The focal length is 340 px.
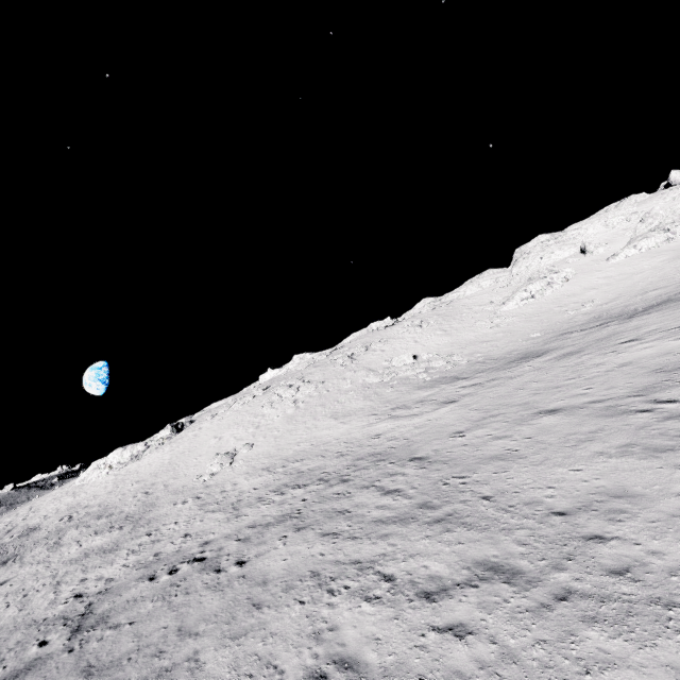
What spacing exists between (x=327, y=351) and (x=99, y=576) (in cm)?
4027

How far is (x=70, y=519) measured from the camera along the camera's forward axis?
30.4 m

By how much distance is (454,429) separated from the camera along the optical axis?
18250mm

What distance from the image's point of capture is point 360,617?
324 inches

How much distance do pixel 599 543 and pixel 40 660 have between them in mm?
17792

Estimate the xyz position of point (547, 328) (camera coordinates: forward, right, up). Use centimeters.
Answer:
(3575, 2184, 117)

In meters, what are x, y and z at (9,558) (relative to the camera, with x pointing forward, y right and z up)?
(25.34, -24.67, -16.28)

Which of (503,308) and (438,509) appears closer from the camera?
(438,509)

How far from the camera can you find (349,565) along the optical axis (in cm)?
1031

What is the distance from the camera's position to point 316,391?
38438 mm

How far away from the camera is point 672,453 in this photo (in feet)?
33.6

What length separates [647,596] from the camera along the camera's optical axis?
652 cm

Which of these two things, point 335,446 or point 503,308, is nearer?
point 335,446

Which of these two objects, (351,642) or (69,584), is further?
(69,584)

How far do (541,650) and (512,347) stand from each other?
30.8 m

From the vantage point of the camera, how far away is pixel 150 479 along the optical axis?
33.6 m

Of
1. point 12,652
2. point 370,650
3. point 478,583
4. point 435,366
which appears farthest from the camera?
point 435,366

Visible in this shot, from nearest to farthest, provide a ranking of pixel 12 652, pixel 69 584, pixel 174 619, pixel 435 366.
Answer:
pixel 174 619 → pixel 12 652 → pixel 69 584 → pixel 435 366

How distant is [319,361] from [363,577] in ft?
137

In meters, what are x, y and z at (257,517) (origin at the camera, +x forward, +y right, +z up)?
(17.05, -4.13, -8.92)

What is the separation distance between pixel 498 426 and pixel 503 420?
758 mm

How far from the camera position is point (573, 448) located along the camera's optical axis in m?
12.2

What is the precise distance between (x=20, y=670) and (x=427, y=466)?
15993 millimetres
